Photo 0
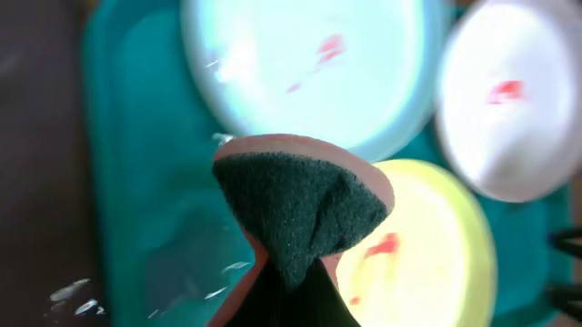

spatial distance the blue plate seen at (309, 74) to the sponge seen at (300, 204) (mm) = 145
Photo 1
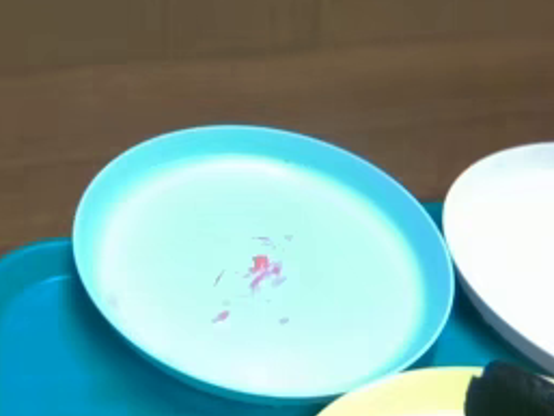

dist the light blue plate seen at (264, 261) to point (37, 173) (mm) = 174
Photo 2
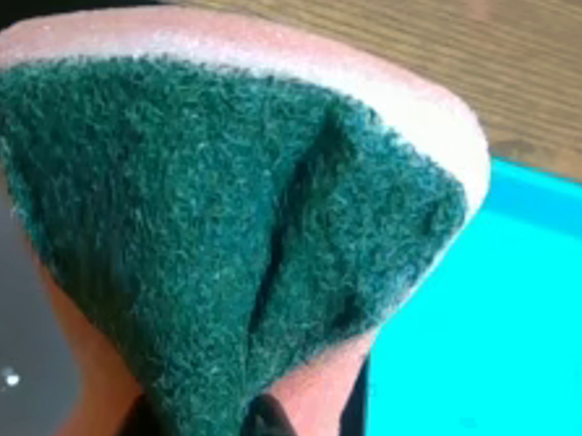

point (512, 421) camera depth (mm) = 309
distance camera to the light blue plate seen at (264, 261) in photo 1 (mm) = 370
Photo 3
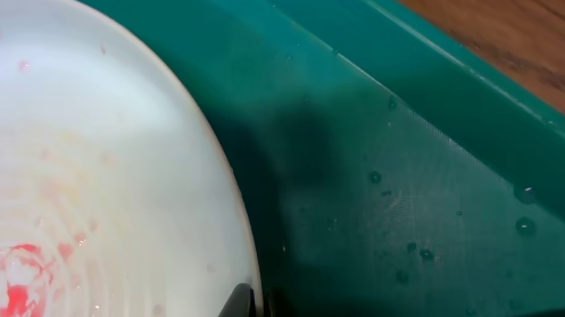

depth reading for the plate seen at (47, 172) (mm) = 114
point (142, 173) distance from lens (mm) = 110
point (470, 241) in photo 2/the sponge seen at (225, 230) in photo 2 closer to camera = sponge seen at (225, 230) in photo 2
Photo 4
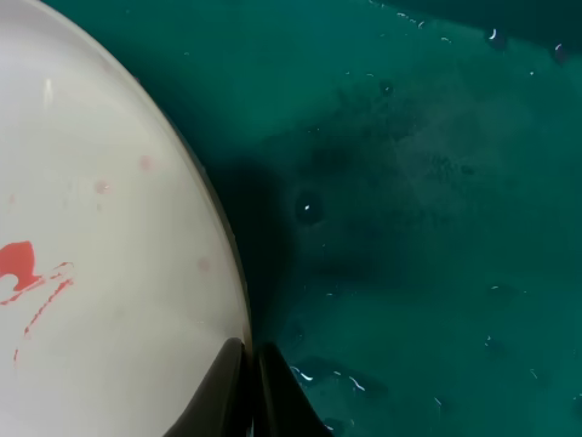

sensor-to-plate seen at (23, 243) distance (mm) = 128
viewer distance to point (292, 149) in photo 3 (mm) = 115
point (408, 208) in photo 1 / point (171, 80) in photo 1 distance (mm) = 265
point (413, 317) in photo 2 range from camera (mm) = 305
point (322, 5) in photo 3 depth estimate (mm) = 111
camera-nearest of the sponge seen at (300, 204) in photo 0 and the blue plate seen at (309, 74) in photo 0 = sponge
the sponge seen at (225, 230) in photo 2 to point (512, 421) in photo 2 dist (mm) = 251
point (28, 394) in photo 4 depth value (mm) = 131
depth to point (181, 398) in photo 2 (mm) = 84
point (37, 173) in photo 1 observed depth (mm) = 445
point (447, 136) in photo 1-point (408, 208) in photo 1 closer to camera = point (408, 208) in photo 1
